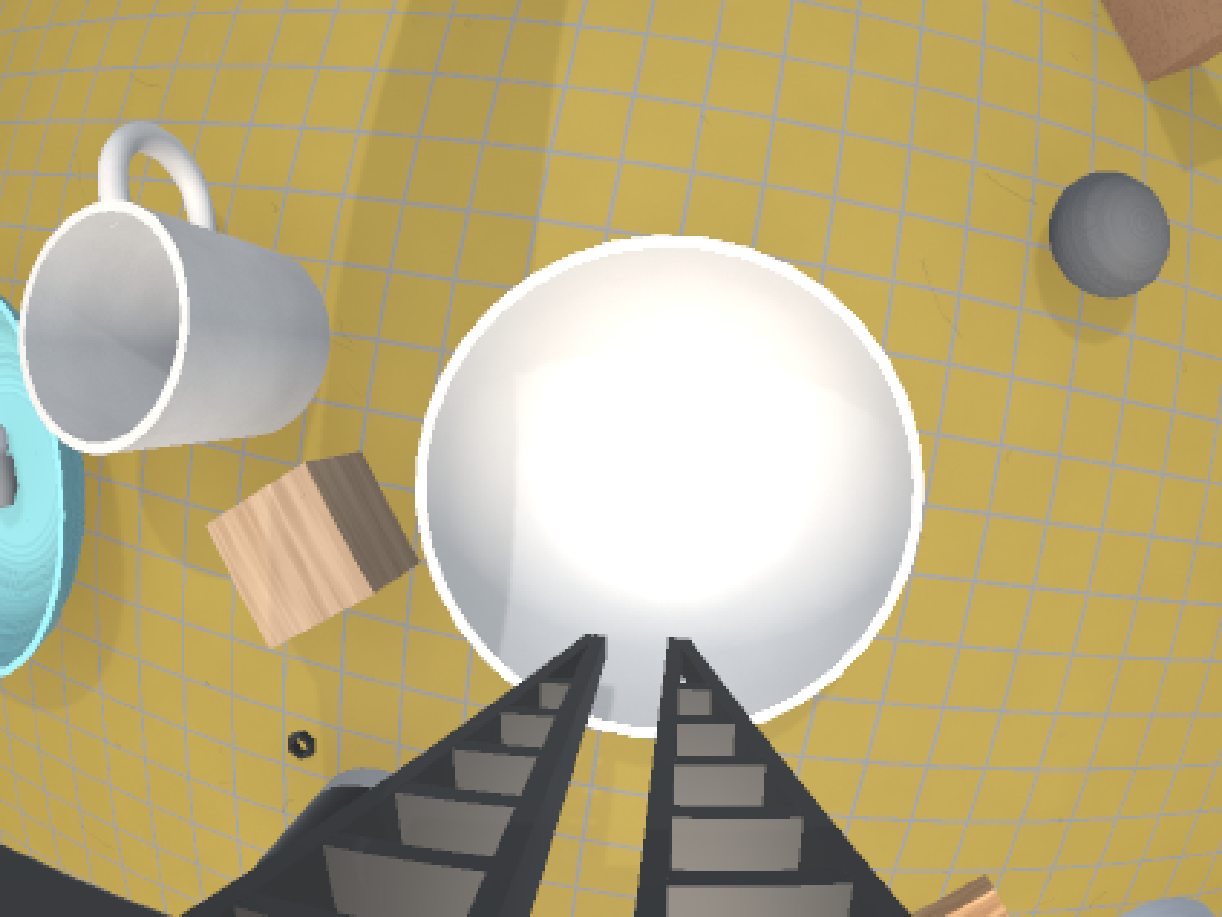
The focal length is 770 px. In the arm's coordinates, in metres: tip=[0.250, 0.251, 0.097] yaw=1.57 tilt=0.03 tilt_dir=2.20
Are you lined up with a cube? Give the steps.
Cube: at (312, 546)
Where the gripper would land: (649, 568)
Offset right in the image ≈ -0.098 m
Offset up in the image ≈ 0.010 m
Image right, in the arm's axes = (cos(yaw), sin(yaw)) = (cos(1.57), sin(1.57)) = (0.001, 1.000)
Image up, in the arm's axes = (-sin(yaw), cos(yaw)) = (-1.000, 0.001)
Move = offset right * image right + offset up * image up = -0.098 * (0.001, 1.000) + 0.010 * (-1.000, 0.001) = (-0.010, -0.098) m
Goal = tip + move = (0.250, 0.251) + (-0.010, -0.098) = (0.240, 0.153) m
Distance to move = sqrt((-0.010)^2 + (-0.098)^2) = 0.099 m
Lined up (within 0.02 m)? 0.099 >= 0.02, so no
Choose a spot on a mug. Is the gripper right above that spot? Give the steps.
Mug: at (128, 318)
Where the gripper would land: (649, 568)
Offset right in the image ≈ -0.176 m
Offset up in the image ≈ 0.078 m
Image right, in the arm's axes = (cos(yaw), sin(yaw)) = (cos(1.57), sin(1.57)) = (0.001, 1.000)
Image up, in the arm's axes = (-sin(yaw), cos(yaw)) = (-1.000, 0.001)
Move = offset right * image right + offset up * image up = -0.176 * (0.001, 1.000) + 0.078 * (-1.000, 0.001) = (-0.078, -0.176) m
Goal = tip + move = (0.250, 0.251) + (-0.078, -0.176) = (0.172, 0.075) m
Distance to move = sqrt((-0.078)^2 + (-0.176)^2) = 0.193 m
Lined up (within 0.02 m)? 0.193 >= 0.02, so no
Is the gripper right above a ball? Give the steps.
Ball: at (1111, 235)
Where the gripper would land: (649, 568)
Offset right in the image ≈ 0.140 m
Offset up in the image ≈ 0.108 m
Image right, in the arm's axes = (cos(yaw), sin(yaw)) = (cos(1.57), sin(1.57)) = (0.001, 1.000)
Image up, in the arm's axes = (-sin(yaw), cos(yaw)) = (-1.000, 0.001)
Move = offset right * image right + offset up * image up = 0.140 * (0.001, 1.000) + 0.108 * (-1.000, 0.001) = (-0.108, 0.140) m
Goal = tip + move = (0.250, 0.251) + (-0.108, 0.140) = (0.142, 0.391) m
Distance to move = sqrt((-0.108)^2 + 0.140^2) = 0.177 m
Lined up (within 0.02 m)? 0.177 >= 0.02, so no
